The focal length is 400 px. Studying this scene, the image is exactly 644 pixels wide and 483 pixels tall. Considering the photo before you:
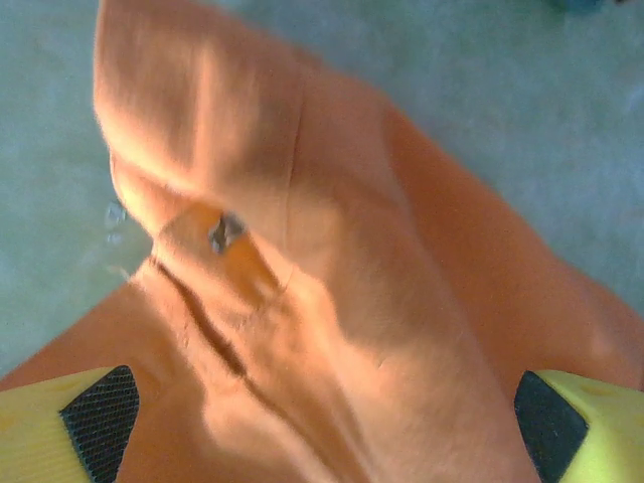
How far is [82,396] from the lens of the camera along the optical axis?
0.079 meters

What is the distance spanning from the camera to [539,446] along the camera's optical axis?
0.302ft

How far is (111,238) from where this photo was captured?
0.148m

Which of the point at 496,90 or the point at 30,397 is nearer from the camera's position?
the point at 30,397

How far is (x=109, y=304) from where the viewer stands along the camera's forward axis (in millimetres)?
148

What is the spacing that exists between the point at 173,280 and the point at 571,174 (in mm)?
253

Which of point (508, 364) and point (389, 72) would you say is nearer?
point (389, 72)

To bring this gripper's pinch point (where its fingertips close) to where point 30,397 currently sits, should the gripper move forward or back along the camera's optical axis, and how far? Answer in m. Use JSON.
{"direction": "back", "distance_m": 0.021}

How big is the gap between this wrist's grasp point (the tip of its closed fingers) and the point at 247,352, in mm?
57

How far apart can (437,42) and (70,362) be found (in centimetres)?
21.9

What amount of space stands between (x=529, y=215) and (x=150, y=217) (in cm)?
21.7

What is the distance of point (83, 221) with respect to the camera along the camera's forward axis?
144mm

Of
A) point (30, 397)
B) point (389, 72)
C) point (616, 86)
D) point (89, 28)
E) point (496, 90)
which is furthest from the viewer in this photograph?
point (616, 86)

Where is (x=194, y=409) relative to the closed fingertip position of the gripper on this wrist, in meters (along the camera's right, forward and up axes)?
(-0.050, 0.055, -0.035)

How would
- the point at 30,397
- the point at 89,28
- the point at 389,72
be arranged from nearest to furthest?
the point at 30,397 < the point at 89,28 < the point at 389,72

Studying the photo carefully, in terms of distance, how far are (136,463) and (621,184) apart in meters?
0.340

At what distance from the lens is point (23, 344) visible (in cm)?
13.9

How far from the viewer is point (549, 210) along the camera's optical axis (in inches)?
9.91

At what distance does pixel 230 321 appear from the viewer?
0.142 m

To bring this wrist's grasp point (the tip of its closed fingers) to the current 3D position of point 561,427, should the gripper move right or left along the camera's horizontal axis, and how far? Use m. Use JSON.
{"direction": "right", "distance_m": 0.049}

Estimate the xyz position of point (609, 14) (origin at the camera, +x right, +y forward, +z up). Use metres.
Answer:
(0.190, 0.260, 0.150)

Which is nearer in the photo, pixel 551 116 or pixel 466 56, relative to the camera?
pixel 466 56

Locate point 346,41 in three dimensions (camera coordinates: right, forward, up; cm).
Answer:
(1.1, 18.2, 9.2)

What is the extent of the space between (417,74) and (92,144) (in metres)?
0.152

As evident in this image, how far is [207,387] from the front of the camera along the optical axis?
0.150m

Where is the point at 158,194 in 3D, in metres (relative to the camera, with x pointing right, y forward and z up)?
(-0.056, 0.134, 0.016)

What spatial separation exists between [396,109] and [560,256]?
0.513ft
